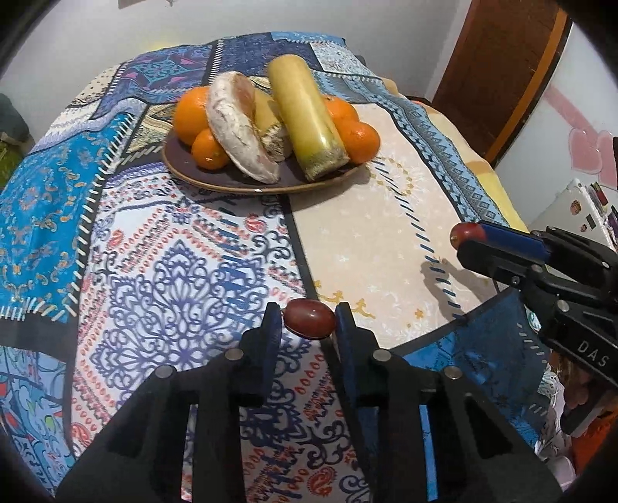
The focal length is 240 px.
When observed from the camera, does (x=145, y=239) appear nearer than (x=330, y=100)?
Yes

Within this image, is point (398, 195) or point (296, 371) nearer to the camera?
point (296, 371)

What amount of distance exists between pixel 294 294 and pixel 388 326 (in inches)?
2.35

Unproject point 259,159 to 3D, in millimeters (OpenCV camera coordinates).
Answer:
(-33, -60, 148)

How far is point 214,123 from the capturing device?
0.440 feet

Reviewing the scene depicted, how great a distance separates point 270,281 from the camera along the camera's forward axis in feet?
0.456

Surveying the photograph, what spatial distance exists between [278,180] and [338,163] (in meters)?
0.048

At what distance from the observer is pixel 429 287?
155mm

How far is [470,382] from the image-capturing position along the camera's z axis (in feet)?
0.186

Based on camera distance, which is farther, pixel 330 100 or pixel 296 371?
pixel 330 100

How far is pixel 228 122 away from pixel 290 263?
0.329 ft

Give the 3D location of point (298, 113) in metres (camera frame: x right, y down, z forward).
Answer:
(-0.008, -0.095, 0.147)

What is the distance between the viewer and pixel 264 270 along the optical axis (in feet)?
0.469

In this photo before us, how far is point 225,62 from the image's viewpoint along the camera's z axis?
329 mm

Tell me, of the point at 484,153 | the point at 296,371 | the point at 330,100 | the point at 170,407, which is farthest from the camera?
the point at 484,153

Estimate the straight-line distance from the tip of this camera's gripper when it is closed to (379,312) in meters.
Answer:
0.043

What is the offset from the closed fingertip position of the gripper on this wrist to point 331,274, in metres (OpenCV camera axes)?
(0.014, -0.019, 0.017)

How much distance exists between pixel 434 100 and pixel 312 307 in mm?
2348

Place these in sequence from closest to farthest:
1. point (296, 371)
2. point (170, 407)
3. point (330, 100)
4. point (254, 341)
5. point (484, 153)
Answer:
point (170, 407), point (254, 341), point (296, 371), point (330, 100), point (484, 153)

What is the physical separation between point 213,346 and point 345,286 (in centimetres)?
8.5

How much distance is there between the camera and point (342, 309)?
0.368ft

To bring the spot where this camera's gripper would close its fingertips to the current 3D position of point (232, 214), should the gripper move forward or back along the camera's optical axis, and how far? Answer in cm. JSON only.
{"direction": "forward", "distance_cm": 3.3}

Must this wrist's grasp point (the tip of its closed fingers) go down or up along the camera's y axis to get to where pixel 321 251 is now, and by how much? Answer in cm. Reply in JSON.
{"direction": "up", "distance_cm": 3.4}

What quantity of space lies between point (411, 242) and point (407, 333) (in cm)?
7.5

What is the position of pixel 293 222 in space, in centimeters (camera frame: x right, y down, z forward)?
(-1.1, -1.9, 16.7)

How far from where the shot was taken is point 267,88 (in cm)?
29.3

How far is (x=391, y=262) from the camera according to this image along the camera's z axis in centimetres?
16.0
